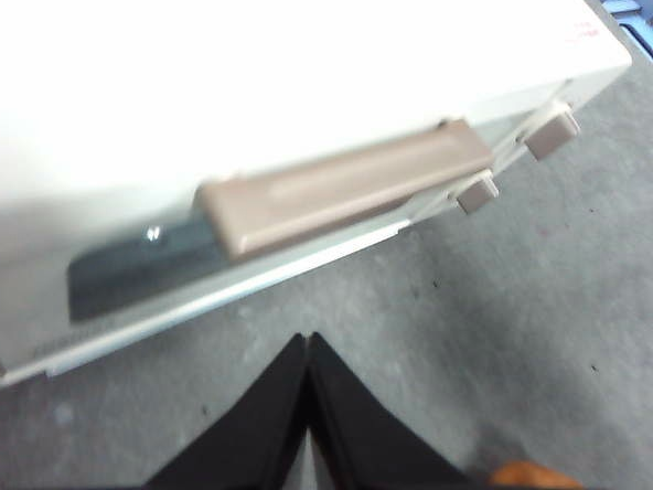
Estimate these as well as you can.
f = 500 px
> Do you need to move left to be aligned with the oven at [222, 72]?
yes
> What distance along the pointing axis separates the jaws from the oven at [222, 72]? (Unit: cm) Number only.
6.8
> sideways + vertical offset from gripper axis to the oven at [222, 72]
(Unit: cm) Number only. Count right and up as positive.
-2.9, 6.0
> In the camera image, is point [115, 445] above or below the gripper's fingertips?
below
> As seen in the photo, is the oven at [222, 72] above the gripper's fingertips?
yes
